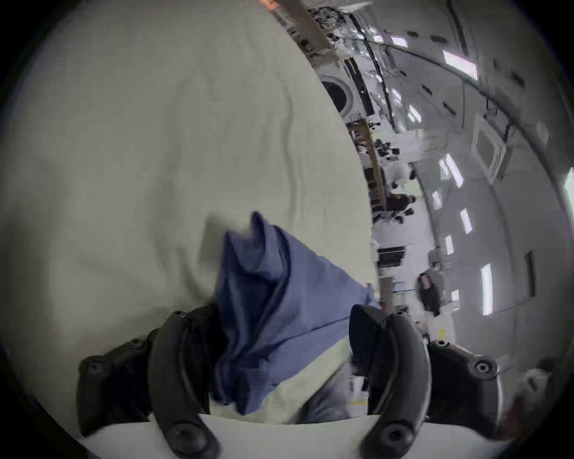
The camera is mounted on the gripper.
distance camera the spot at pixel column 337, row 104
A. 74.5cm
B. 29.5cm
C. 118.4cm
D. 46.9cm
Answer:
C.
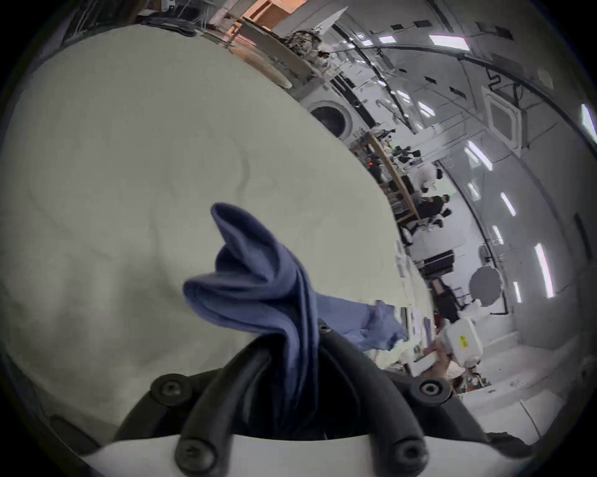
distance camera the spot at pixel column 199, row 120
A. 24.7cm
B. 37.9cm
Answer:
A.
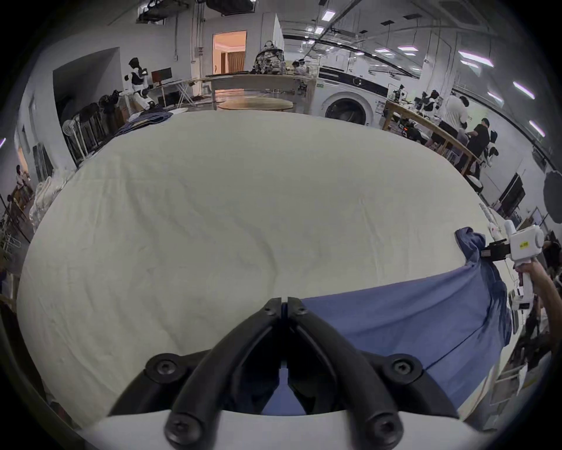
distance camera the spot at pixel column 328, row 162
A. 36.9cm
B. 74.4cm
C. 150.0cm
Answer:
A.
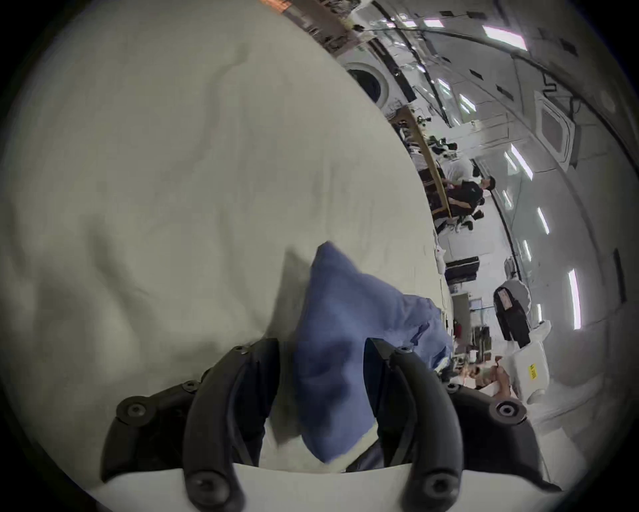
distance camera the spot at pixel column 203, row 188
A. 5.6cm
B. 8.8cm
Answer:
B.
